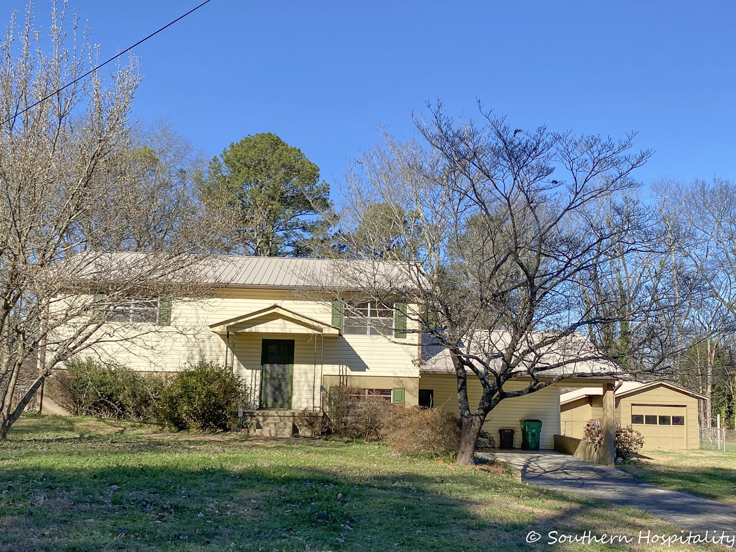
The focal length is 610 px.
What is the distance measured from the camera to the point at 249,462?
1041 centimetres

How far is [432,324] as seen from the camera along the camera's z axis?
12.8m

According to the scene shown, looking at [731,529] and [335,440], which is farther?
[335,440]

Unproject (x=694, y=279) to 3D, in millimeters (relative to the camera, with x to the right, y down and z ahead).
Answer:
(6023, 73, 11328)

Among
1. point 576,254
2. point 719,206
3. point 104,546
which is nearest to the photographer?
point 104,546

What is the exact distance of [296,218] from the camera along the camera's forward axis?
108 ft

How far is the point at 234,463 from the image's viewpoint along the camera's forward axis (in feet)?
33.5

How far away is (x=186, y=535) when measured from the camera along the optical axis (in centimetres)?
623

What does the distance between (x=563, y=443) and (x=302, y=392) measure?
8.78 m

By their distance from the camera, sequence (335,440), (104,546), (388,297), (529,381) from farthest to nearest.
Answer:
(529,381)
(335,440)
(388,297)
(104,546)

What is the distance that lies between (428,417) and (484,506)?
513 centimetres

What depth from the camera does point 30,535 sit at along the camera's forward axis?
19.0ft

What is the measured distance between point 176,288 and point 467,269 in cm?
640

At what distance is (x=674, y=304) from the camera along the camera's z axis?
1130 centimetres

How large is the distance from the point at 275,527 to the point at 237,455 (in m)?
4.90

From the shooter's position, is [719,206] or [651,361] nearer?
[651,361]

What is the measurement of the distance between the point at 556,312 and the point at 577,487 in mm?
3608

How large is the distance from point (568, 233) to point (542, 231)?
7.63 ft

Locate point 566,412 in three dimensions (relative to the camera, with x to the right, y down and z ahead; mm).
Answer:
(8709, 6010, 26969)

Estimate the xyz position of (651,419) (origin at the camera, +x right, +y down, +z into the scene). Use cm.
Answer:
(1239, 627, 2691)

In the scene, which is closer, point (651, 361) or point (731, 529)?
point (731, 529)

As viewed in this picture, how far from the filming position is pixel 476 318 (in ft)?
38.7

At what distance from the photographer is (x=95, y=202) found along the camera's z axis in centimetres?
1179
